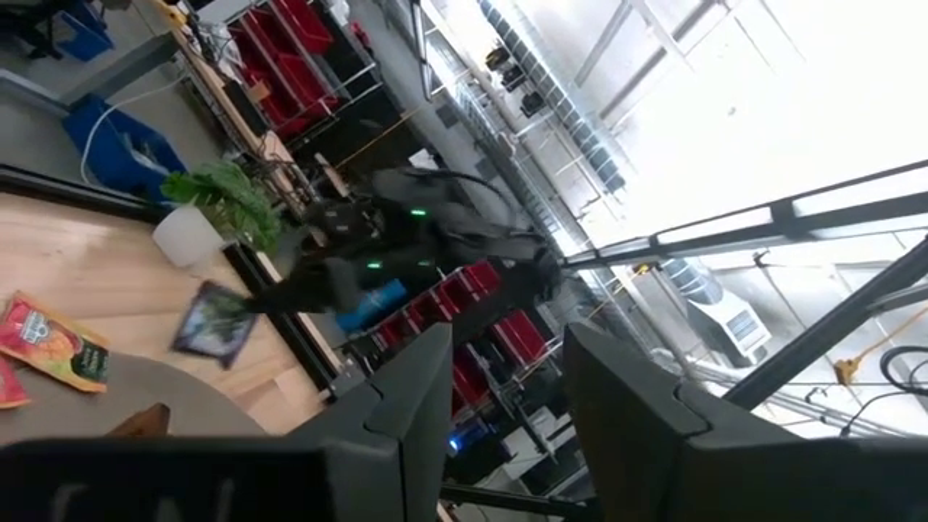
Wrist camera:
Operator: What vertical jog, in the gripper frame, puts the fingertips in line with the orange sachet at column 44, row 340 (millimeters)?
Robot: down: 108 mm
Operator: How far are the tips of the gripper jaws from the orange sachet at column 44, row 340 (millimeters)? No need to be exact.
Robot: 385 mm
